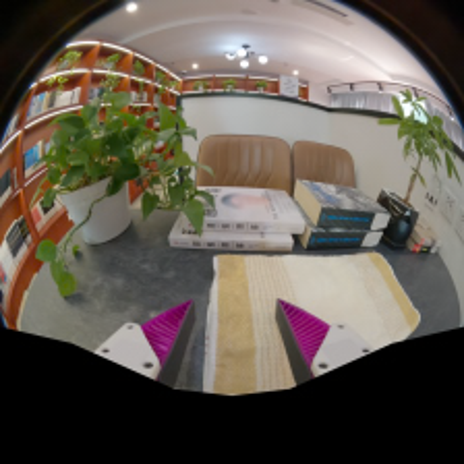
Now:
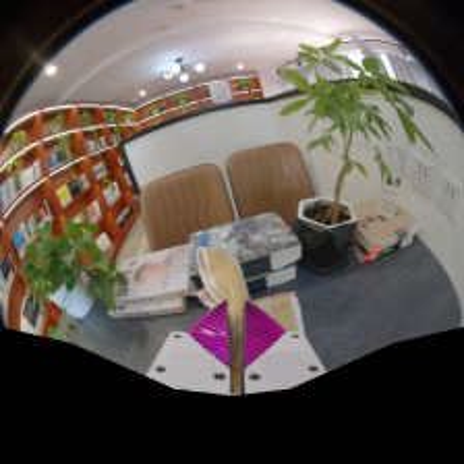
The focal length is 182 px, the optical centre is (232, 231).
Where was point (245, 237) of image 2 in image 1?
[352, 196]
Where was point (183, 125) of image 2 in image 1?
[248, 101]
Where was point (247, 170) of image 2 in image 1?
[308, 159]
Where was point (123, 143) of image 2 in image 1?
[181, 97]
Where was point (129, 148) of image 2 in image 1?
[187, 103]
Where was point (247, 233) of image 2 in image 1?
[351, 194]
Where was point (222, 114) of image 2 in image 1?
[287, 106]
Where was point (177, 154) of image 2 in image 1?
[233, 125]
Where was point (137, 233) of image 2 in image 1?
hidden
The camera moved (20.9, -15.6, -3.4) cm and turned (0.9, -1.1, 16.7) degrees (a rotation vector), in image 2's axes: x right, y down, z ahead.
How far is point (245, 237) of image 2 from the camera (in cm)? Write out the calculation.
Match in image 1: (352, 196)
Lens distortion: too large to triangulate
Depth by eye ≈ 36.0 cm
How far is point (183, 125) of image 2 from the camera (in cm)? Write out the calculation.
Match in image 1: (248, 101)
Lens distortion: too large to triangulate
Depth by eye ≈ 108.0 cm
